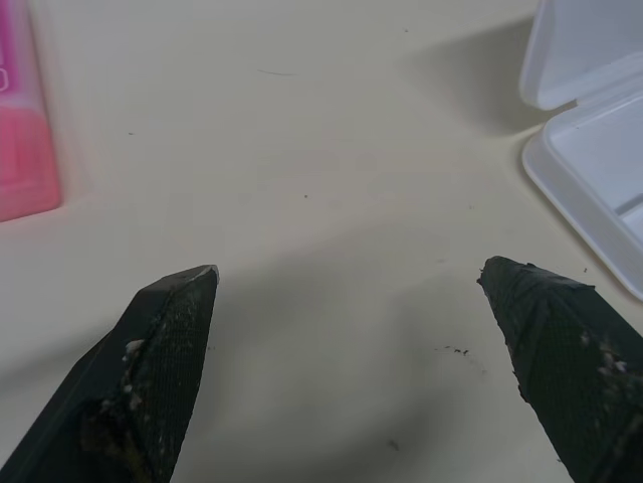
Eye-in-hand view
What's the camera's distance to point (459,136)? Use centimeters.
17.1 centimeters

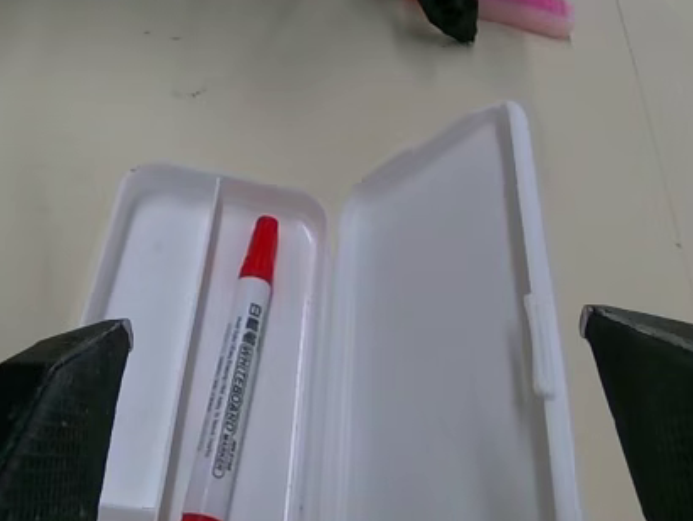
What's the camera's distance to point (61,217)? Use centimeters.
27.8 centimeters

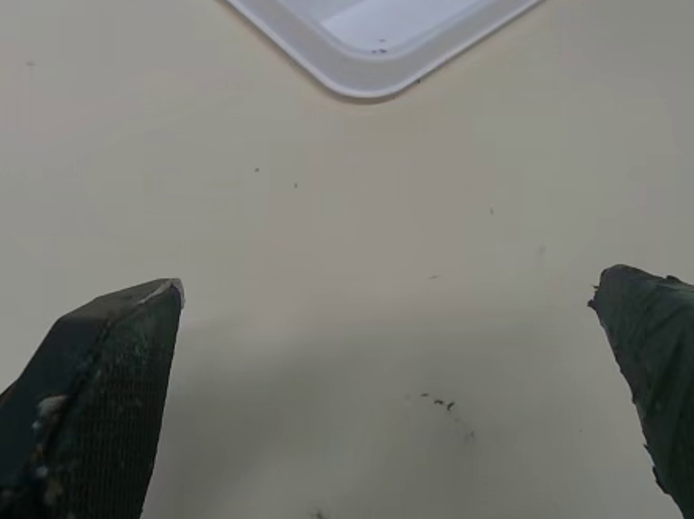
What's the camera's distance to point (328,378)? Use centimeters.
13.8 centimeters

